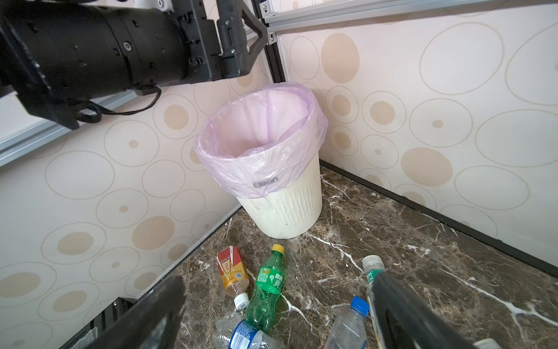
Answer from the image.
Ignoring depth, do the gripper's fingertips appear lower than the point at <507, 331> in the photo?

No.

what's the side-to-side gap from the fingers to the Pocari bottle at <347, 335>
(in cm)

Right: 12.0cm.

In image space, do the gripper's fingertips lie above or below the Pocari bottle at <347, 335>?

Above.

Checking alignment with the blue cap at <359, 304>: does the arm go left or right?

Right.

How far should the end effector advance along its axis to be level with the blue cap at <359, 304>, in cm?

15.9cm.

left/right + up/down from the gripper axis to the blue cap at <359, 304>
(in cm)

Right: 15.4cm; down: 28.5cm.

